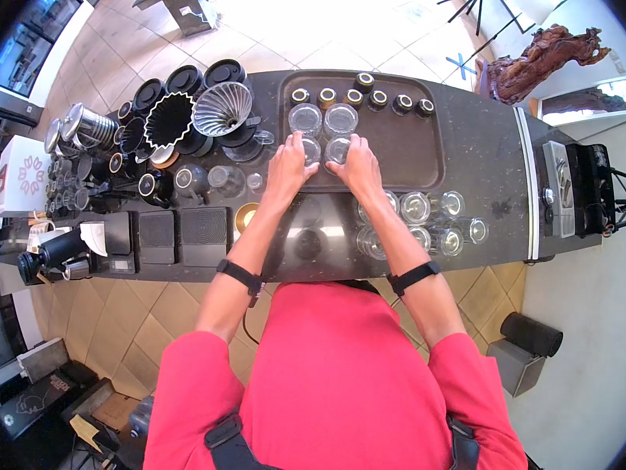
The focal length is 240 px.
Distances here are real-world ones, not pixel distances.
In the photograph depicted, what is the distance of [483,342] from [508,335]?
0.795 feet

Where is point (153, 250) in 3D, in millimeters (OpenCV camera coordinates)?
(-458, 42, 584)

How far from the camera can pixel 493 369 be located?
0.736 ft

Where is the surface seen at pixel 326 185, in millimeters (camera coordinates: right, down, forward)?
(34, -128, 611)

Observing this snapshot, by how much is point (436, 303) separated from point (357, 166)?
10.75 inches

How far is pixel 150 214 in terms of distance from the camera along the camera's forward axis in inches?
22.62

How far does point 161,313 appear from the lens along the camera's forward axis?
148.2 cm

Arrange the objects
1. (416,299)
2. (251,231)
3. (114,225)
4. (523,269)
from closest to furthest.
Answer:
(416,299) < (251,231) < (114,225) < (523,269)

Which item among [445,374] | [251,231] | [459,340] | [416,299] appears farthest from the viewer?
[251,231]

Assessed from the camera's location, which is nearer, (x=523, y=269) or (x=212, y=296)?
(x=212, y=296)

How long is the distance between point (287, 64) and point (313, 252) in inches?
53.53

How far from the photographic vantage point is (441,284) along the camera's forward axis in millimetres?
328

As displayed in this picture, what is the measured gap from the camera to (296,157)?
0.433m

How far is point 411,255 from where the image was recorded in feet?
1.192

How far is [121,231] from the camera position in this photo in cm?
56.8

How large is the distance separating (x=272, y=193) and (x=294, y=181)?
4.5 cm

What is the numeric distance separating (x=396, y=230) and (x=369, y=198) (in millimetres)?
74

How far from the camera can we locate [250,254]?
0.368 m

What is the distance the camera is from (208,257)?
58.5 centimetres

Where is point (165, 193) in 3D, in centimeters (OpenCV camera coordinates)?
(-42.1, -11.8, 59.1)

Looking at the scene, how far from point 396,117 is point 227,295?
2.022ft

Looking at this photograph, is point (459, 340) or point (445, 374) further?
point (459, 340)

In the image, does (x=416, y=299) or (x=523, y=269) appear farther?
(x=523, y=269)
